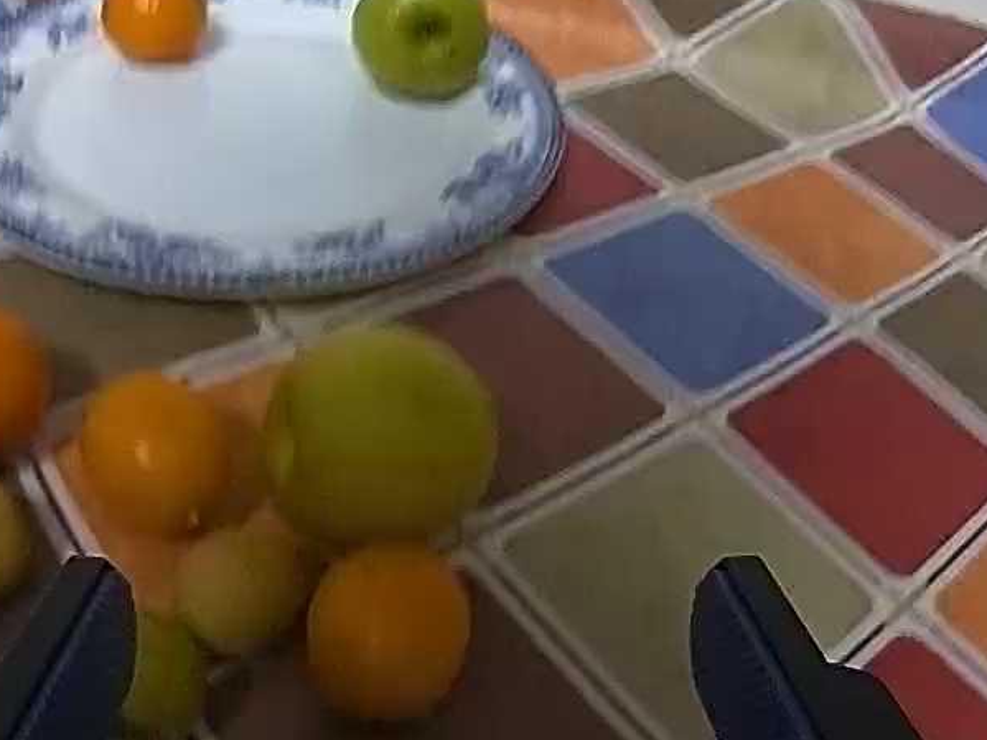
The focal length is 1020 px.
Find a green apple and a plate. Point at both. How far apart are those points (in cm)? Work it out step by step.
Green apple: at (420, 27), depth ≈ 34.6 cm
Plate: at (256, 168), depth ≈ 32.6 cm
Offset in the image plane ≈ 7.5 cm
Depth offset = 34.6 - 32.6 = 2.0 cm
Distance = √(offset in the image plane² + depth offset²) = √(7.5² + 2.0²) = 7.8 cm
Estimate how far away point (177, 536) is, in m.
0.215
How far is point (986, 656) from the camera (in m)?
0.207
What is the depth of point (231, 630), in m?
0.184
